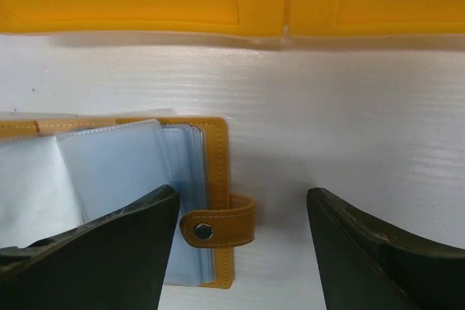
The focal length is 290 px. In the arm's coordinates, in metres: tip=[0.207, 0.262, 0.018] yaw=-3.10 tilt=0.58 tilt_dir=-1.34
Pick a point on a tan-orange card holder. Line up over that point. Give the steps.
Tan-orange card holder: at (229, 215)
Where the gripper would land: (244, 187)
Error right in the image: about -0.005 m
Error up in the image: about -0.008 m
Image right, in the arm's axes = (cos(yaw), sin(yaw)) = (cos(-3.10), sin(-3.10)) = (-0.999, -0.042)
Image up, in the arm's axes = (-sin(yaw), cos(yaw)) = (0.042, -0.999)
Move = error right * image right + error up * image up = -0.005 * (-0.999, -0.042) + (-0.008) * (0.042, -0.999) = (0.005, 0.008) m
New position = tip + move = (0.207, 0.262) + (0.005, 0.008) = (0.212, 0.270) m
Distance to move = sqrt(0.005^2 + 0.008^2) = 0.009 m
Lined up already (within 0.02 m)? 0.009 < 0.02, so yes
